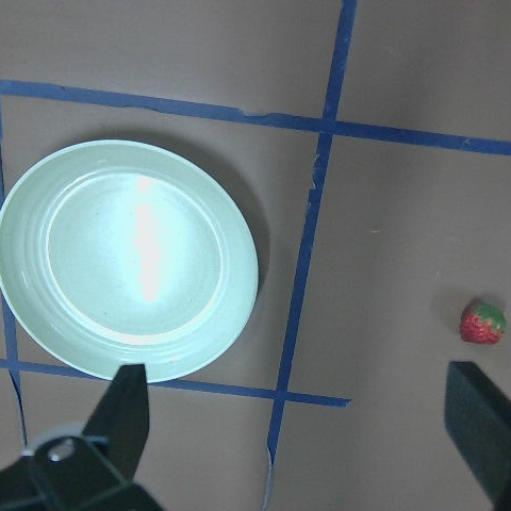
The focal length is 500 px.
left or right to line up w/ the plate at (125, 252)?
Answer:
left
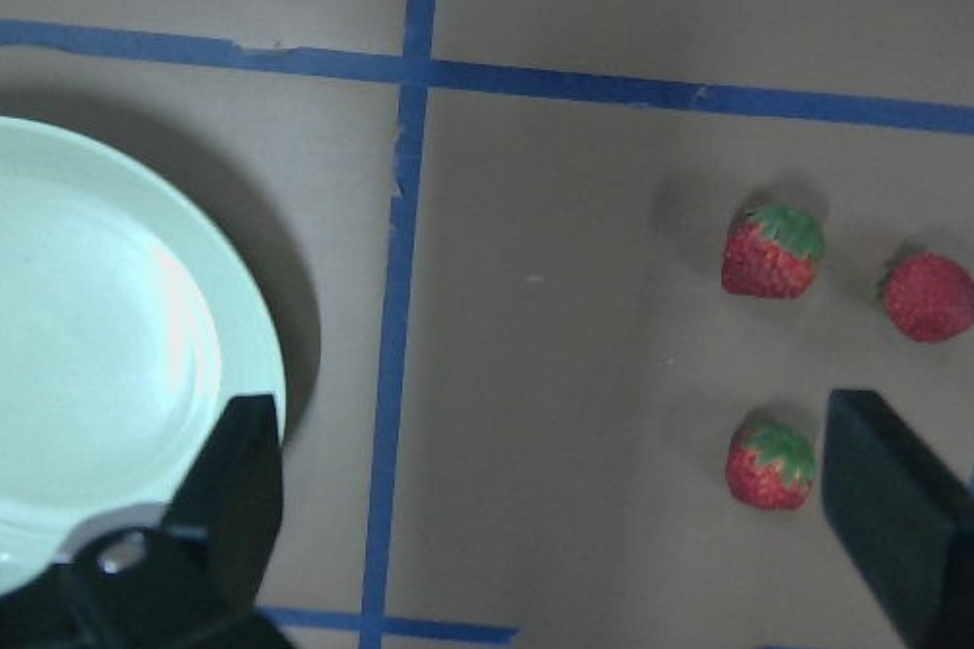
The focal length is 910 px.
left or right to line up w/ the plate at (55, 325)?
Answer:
left
